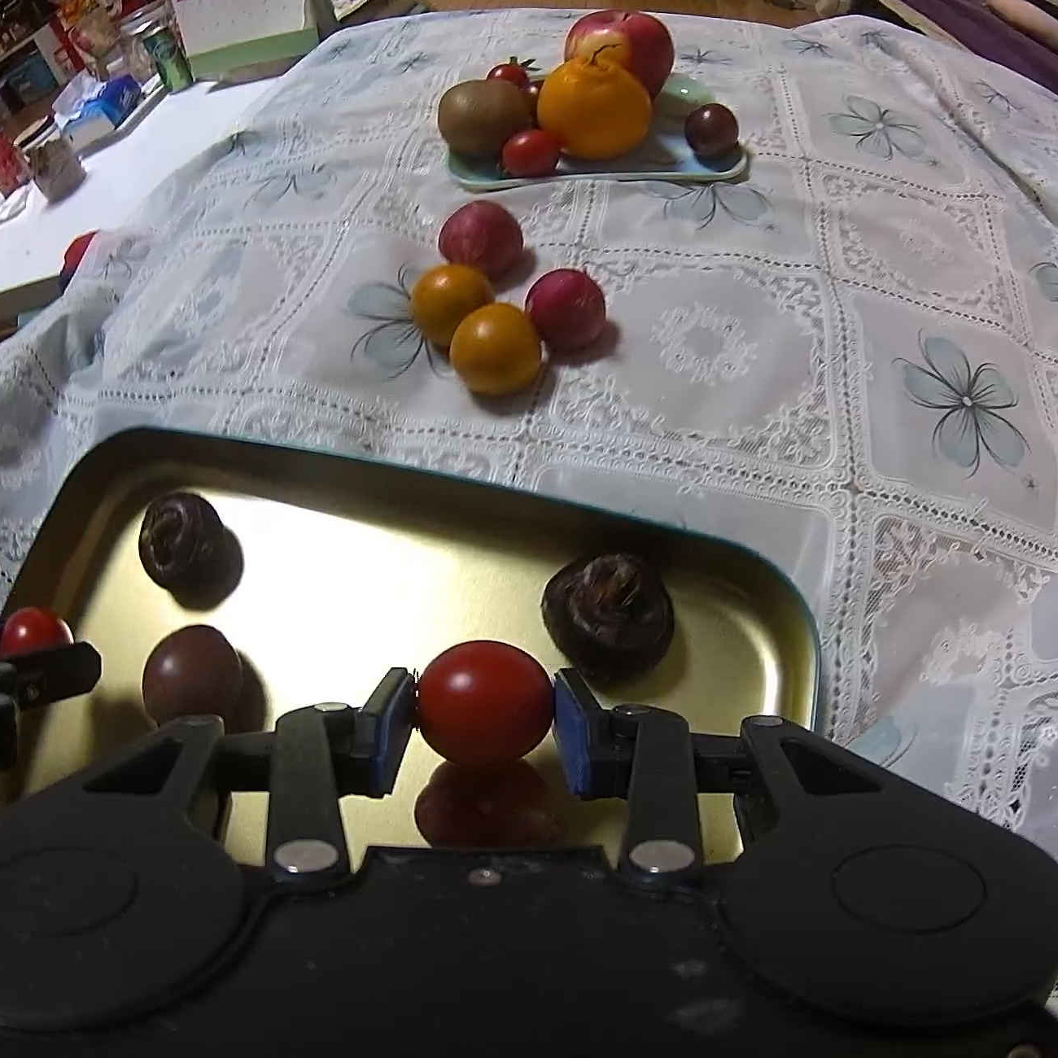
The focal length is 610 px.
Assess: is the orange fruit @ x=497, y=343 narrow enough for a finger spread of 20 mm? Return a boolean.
false
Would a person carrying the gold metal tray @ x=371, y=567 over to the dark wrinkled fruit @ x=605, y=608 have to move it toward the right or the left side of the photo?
right
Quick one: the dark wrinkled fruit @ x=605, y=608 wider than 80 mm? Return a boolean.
false
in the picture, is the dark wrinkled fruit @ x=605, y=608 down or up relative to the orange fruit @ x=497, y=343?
down
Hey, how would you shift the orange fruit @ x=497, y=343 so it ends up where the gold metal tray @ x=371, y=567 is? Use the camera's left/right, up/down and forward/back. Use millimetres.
left: 50, down: 91, back: 4
